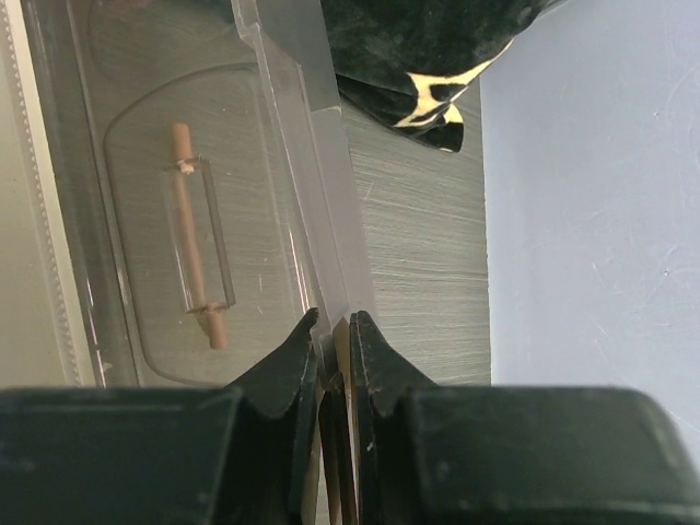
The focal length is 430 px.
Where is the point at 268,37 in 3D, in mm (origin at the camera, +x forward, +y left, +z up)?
(175, 31, 94)

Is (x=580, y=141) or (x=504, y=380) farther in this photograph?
(x=504, y=380)

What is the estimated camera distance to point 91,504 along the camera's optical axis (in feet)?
0.094

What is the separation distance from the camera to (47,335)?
0.271 meters

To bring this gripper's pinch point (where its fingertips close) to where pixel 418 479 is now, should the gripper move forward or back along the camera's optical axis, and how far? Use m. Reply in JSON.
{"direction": "back", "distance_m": 0.115}

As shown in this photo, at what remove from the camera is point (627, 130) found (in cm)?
56.2

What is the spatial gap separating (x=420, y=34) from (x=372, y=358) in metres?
0.396

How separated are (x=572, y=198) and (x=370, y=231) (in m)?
0.315

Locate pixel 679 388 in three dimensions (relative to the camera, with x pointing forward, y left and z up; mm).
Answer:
(505, -399, -144)

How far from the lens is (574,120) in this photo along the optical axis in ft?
2.024

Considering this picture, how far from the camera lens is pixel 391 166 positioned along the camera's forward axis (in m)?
0.552

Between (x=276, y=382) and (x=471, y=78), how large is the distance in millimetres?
478

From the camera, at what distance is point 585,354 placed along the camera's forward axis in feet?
1.930

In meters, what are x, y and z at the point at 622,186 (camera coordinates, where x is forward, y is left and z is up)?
(0.563, -0.369, 0.107)

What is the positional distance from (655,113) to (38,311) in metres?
0.685

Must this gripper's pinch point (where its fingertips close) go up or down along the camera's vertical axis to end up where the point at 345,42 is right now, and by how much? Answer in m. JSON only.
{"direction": "up", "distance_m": 0.234}

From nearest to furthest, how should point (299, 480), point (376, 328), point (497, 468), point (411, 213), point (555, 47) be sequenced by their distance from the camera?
point (497, 468) < point (299, 480) < point (376, 328) < point (411, 213) < point (555, 47)

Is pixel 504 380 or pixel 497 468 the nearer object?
pixel 497 468

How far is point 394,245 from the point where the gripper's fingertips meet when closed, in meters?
0.401

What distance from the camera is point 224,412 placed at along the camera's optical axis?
0.121 ft

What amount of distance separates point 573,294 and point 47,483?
2.200 ft

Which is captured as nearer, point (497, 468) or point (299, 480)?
point (497, 468)

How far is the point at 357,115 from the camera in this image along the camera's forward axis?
0.525 metres

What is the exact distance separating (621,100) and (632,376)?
0.365 metres

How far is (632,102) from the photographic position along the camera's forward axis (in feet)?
1.837

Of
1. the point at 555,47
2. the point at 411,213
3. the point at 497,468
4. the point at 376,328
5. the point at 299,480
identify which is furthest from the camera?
the point at 555,47

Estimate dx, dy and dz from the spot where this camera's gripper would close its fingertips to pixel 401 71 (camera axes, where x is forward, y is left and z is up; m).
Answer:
(0.289, -0.061, 0.219)
